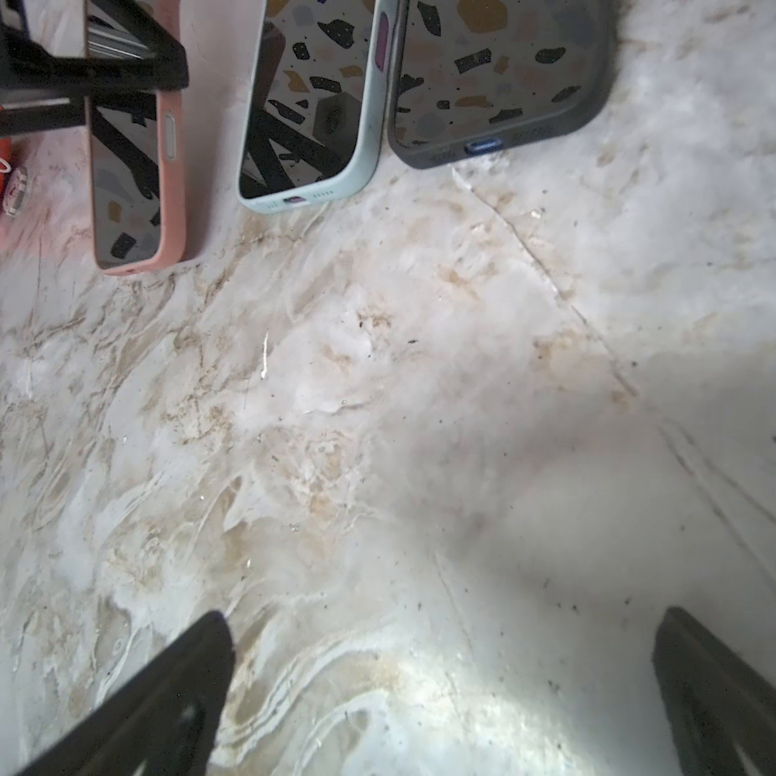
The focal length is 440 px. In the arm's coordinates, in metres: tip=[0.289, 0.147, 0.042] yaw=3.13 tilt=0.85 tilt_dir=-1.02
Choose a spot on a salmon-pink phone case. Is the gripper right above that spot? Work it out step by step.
Salmon-pink phone case: pixel (171, 192)
Spot straight below the gripper: (495, 604)
Gap right in the picture ~ -0.143 m
Gap up in the picture ~ 0.152 m
Picture right, in the arm's axes = (cos(yaw), sin(yaw)) = (cos(3.13), sin(3.13)) = (-1.000, 0.012)
Picture up, in the arm's axes = (-sin(yaw), cos(yaw)) = (-0.012, -1.000)
Move = gap right * picture right + gap up * picture up = -0.143 * (-1.000, 0.012) + 0.152 * (-0.012, -1.000) = (0.141, -0.154) m
New position = tip + move = (0.289, 0.147) + (0.141, -0.154) = (0.430, -0.007) m
Distance to move = sqrt(0.141**2 + (-0.154)**2) = 0.209 m
Lined up (within 0.02 m)? 0.209 >= 0.02, so no
